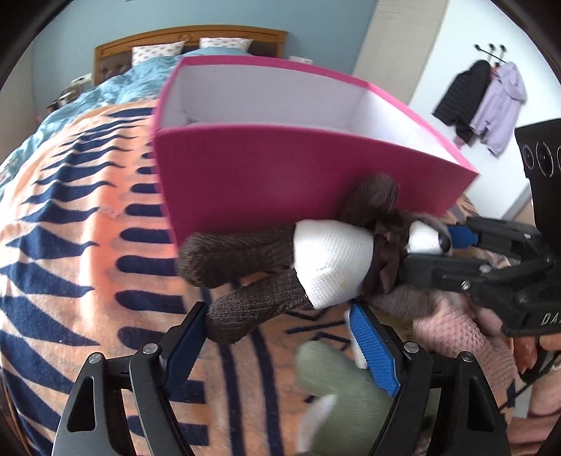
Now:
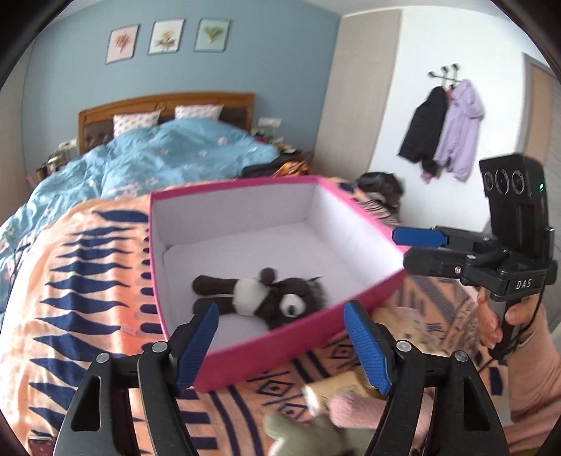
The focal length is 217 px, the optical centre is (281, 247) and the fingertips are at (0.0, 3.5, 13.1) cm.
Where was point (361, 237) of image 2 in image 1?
[415, 142]
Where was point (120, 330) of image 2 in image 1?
[96, 212]
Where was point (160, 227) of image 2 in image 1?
[185, 96]
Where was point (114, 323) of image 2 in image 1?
[92, 205]
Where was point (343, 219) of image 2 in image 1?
[394, 126]
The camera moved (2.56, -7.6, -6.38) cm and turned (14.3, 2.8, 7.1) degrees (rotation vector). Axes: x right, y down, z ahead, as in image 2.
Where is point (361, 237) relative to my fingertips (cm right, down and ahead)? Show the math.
In image 1: (415, 142)
Lens distortion: too large to triangulate
Depth by eye ≈ 32.4 cm
Right of the camera ≈ 12.5 cm
Down from the camera ≈ -1.6 cm
From the fingertips = (right, down, depth) - fingertips = (12.5, -1.6, 32.4) - (0.0, 3.5, 13.1) = (12.5, -5.1, 19.3) cm
Between the fingers? no
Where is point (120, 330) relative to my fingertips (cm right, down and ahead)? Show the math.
In image 1: (96, 212)
Lens distortion: too large to triangulate
Depth by eye ≈ 19.2 cm
Right of the camera ≈ -19.4 cm
Down from the camera ≈ 9.9 cm
From the fingertips = (right, down, depth) - fingertips = (-19.4, 9.9, 19.2) - (0.0, 3.5, 13.1) = (-19.4, 6.4, 6.1) cm
Between the fingers? no
